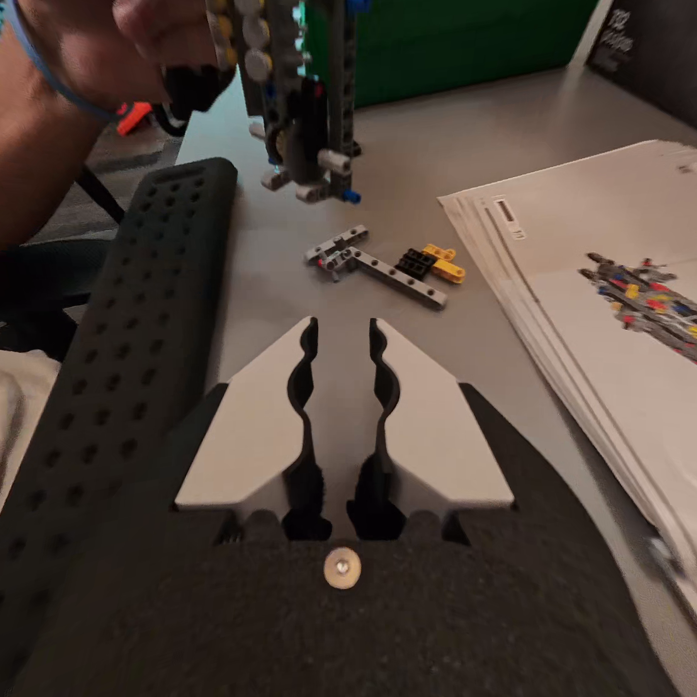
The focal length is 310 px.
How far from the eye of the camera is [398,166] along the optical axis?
29.8 cm

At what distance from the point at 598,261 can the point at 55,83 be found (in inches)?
14.46

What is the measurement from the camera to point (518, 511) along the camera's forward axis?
6.1 centimetres

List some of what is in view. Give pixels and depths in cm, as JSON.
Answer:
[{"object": "booklet", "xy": [579, 343], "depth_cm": 18.4}, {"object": "grey table", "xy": [419, 163], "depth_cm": 29.6}, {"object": "chassis", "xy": [302, 102], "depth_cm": 13.4}]

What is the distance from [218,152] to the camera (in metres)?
0.353

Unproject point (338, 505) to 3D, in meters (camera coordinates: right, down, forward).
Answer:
(-0.005, 0.082, 0.162)

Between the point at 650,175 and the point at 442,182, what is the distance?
15.7 centimetres

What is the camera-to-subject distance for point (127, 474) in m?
0.162

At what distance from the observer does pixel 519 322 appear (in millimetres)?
199

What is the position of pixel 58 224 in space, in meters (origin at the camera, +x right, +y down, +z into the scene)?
(-1.480, -0.631, 1.592)

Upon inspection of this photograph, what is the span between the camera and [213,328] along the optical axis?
22.8cm

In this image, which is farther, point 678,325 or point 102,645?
point 678,325

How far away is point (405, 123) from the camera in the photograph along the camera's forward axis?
33.2 cm

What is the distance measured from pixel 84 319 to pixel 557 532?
11.28 inches

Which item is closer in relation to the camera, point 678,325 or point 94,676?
point 94,676

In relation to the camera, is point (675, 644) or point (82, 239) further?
point (82, 239)

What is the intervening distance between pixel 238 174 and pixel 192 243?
12.8cm

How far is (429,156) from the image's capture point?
29.9cm
